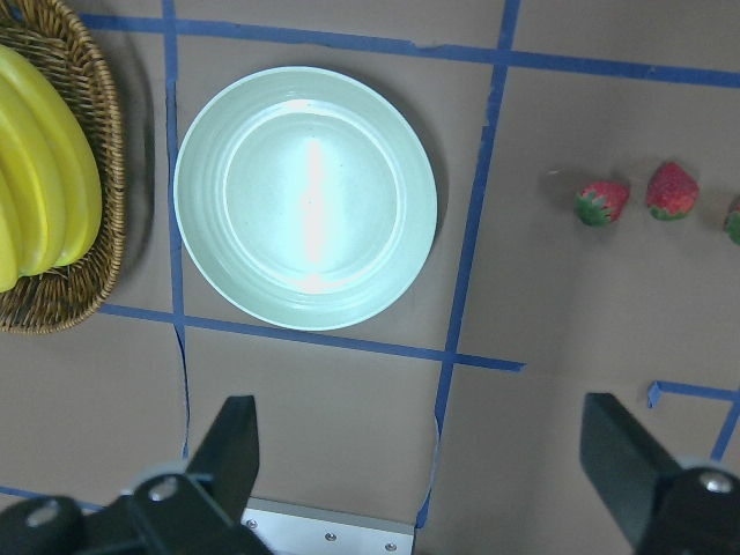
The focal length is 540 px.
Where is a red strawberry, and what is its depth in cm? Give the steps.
Location: (672, 191)
Endpoints: (654, 178), (688, 212)
Span in pixels = √((688 − 654)² + (212 − 178)²) = 48 px
Real span ≈ 3.2 cm
Depth = focal length × real span / span in pixels = 540 × 3.2 / 48 = 36.0 cm
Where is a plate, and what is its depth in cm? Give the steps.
Location: (306, 193)
Endpoints: (305, 67), (305, 328)
Span in pixels = 328 − 67 = 261 px
Real span ≈ 19.6 cm
Depth = focal length × real span / span in pixels = 540 × 19.6 / 261 = 40.6 cm
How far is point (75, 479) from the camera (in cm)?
56.0
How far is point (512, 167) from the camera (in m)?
0.394
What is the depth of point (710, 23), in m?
0.348
